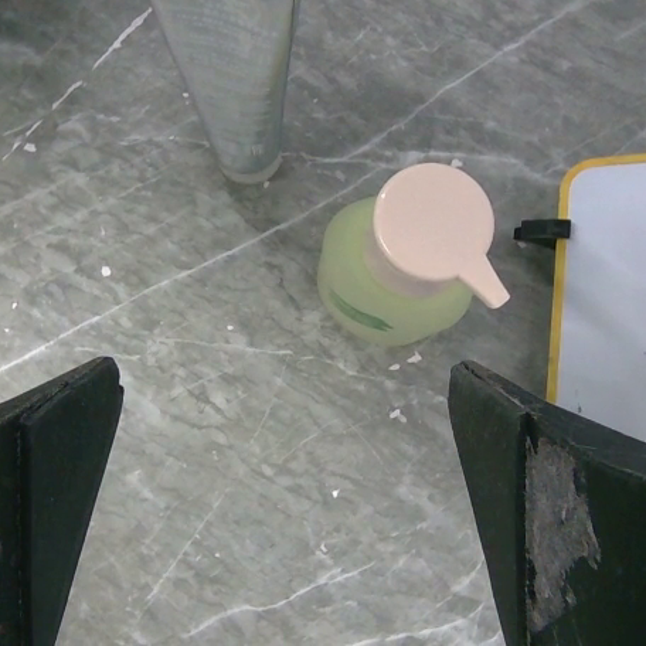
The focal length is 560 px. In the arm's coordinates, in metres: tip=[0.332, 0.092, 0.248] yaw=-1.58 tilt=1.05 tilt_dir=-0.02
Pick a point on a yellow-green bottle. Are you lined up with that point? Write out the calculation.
Yellow-green bottle: at (350, 289)
Spot straight below the gripper: (299, 382)
Offset right in the image ~ 0.027 m
Offset up in the image ~ 0.044 m
Image right, in the arm's axes = (cos(yaw), sin(yaw)) = (cos(-1.58), sin(-1.58)) = (-0.009, -1.000)
Image up, in the arm's axes = (-sin(yaw), cos(yaw)) = (1.000, -0.009)
Move = offset right * image right + offset up * image up = 0.027 * (-0.009, -1.000) + 0.044 * (1.000, -0.009) = (0.044, -0.027) m
Goal = tip + move = (0.332, 0.092) + (0.044, -0.027) = (0.376, 0.065) m
Distance to move = sqrt(0.044**2 + (-0.027)**2) = 0.052 m
Lined up (within 0.02 m)? 0.052 >= 0.02, so no
